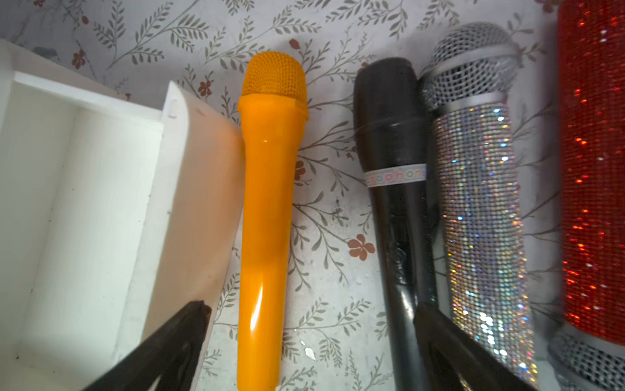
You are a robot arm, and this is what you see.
Align with the slim black microphone @ [392, 135]: left or right? -> Right.
Align with the silver rhinestone microphone @ [480, 203]: left or right? -> Right.
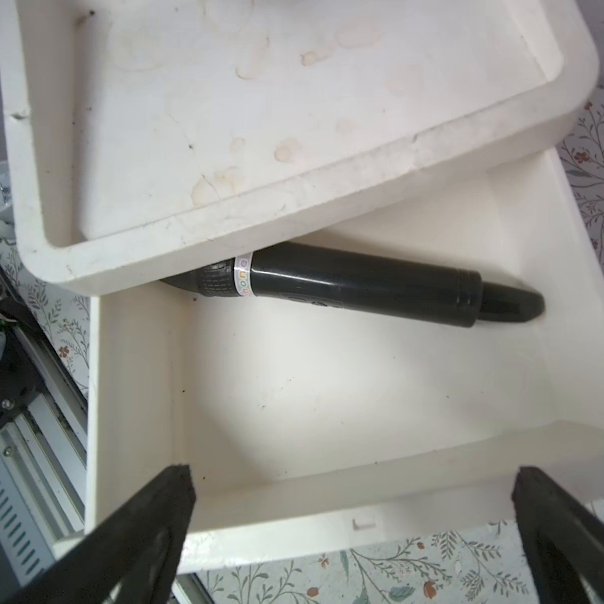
Align with the drawer @ [397, 492]: left or right? -> Right.
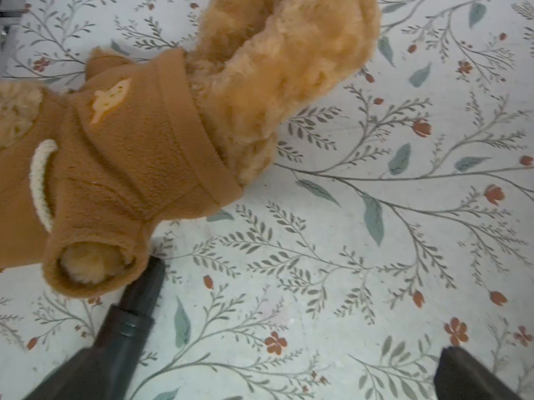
Align with the brown teddy bear @ [127, 136]: left or right? -> Left.
